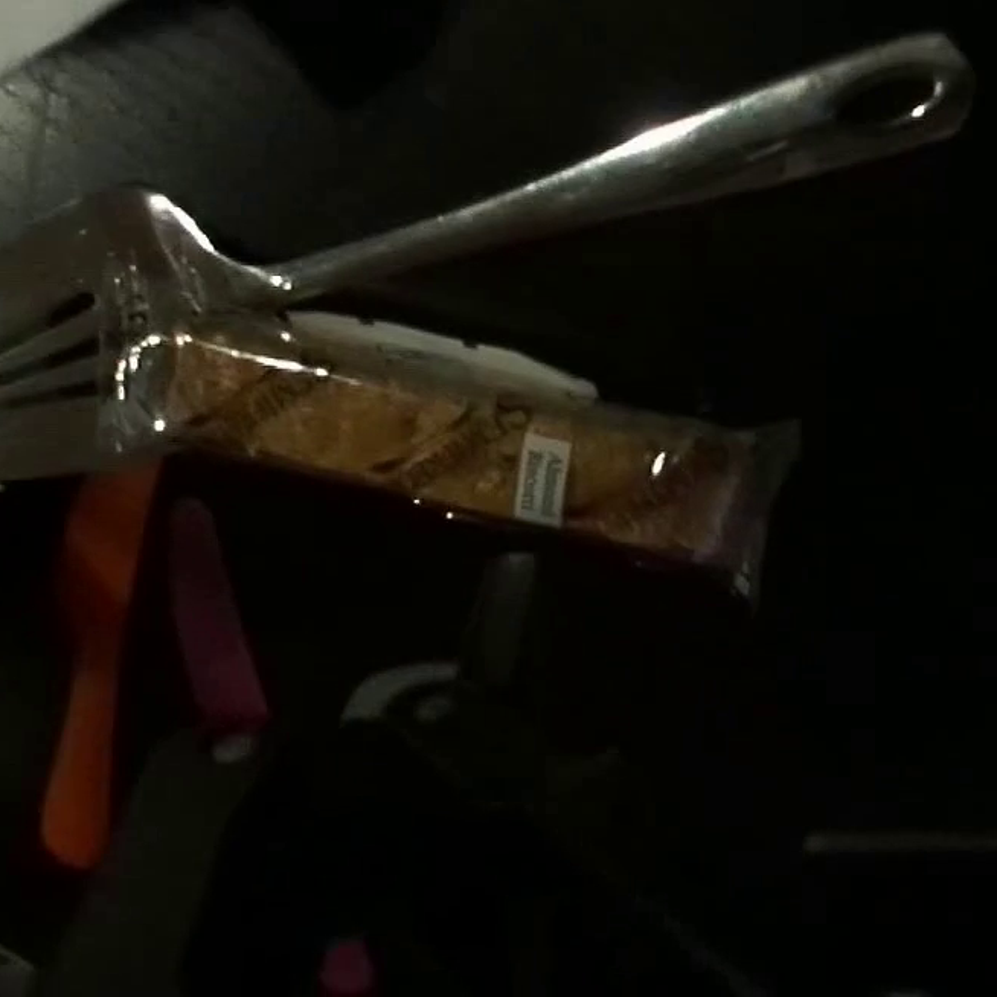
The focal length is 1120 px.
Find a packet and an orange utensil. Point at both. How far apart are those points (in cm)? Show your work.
Packet: pixel (418, 423), depth ~ 23.9 cm
Orange utensil: pixel (113, 499), depth ~ 28.8 cm
Difference across the image ~ 9.0 cm
Depth difference = 28.8 - 23.9 = 4.9 cm
Distance = sqrt(difference across the image**2 + depth difference**2) = sqrt(9.0**2 + 4.9**2) = 10.2 cm
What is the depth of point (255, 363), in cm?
24.1
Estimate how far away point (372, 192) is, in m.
0.238
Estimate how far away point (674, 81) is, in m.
0.212
